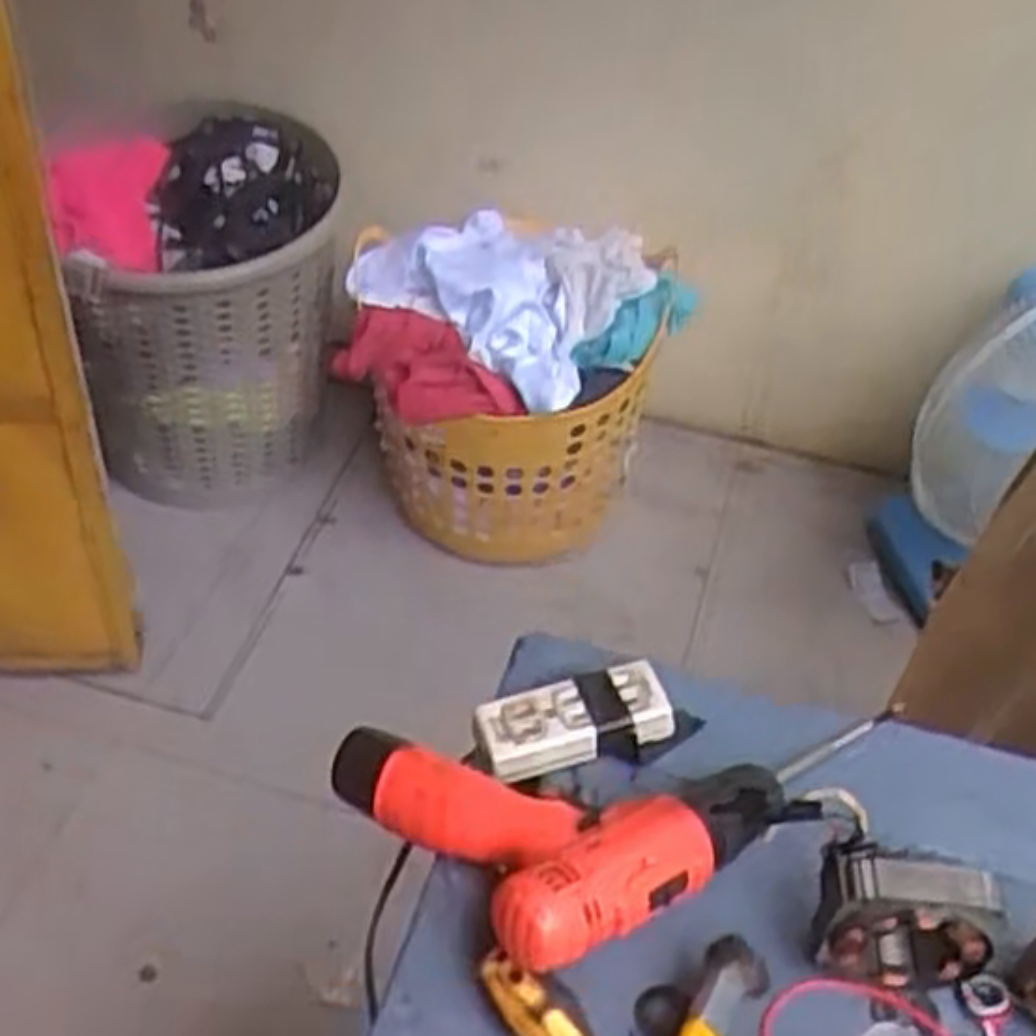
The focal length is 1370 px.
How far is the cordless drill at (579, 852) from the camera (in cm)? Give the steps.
Opposite edges: (329, 776), (776, 820)
Real size ≈ 24.3 cm
Size in the image = √((776 − 329)² + (820 − 776)²) = 449 px
Distance from the camera = focal length × real size ÷ size in the image = 1370 × 24.3 ÷ 449 = 74.1 cm
